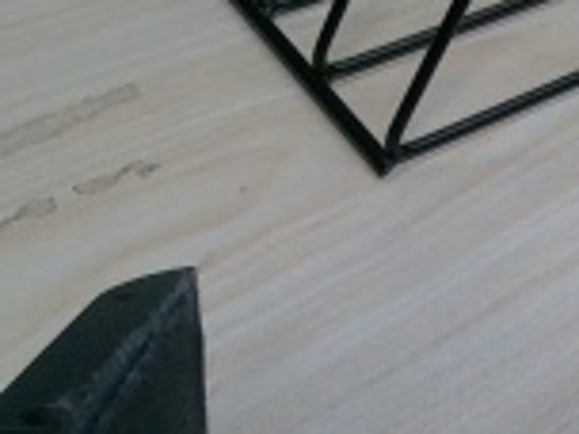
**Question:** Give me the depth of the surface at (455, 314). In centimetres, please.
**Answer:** 16.7 cm

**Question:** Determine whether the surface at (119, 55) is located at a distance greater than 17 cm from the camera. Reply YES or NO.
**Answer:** YES

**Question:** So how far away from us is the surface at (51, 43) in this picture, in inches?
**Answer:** 9.0 in

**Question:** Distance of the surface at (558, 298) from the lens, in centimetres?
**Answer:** 16.7 cm

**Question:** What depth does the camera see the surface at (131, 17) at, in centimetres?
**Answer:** 23.4 cm

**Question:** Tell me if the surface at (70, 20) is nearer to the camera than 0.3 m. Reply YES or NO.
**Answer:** YES

